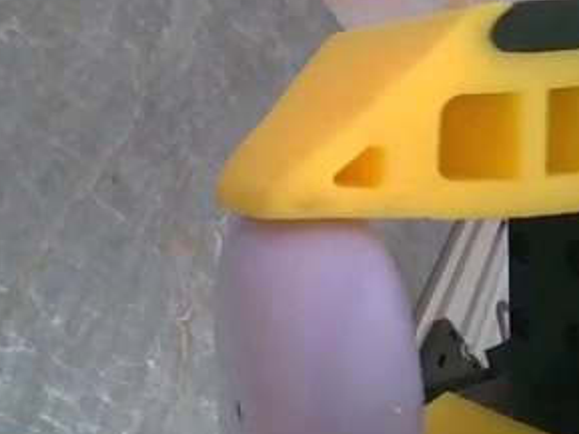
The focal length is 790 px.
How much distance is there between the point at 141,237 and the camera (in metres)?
0.453

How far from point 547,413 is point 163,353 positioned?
312 mm

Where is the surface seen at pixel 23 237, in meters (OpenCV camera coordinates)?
(-0.134, 0.010, 0.395)

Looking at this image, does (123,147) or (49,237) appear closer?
(49,237)

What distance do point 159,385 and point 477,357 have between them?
34.8 centimetres

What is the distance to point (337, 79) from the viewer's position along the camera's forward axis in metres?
0.101

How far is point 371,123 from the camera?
90 mm

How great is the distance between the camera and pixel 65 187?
42.6cm

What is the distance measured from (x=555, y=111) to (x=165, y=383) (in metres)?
0.357

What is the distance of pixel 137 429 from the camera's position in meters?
0.402

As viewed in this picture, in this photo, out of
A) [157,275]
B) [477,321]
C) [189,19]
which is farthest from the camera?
[477,321]

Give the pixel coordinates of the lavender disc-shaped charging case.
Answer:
(317,393)

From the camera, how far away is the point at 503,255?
80.3cm

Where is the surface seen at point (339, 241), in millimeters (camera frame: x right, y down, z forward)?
(6, 3, 92)

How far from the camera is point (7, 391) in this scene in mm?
358

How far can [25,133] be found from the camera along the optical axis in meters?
0.420

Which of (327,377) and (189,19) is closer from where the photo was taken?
(327,377)

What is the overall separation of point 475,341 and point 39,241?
423 mm
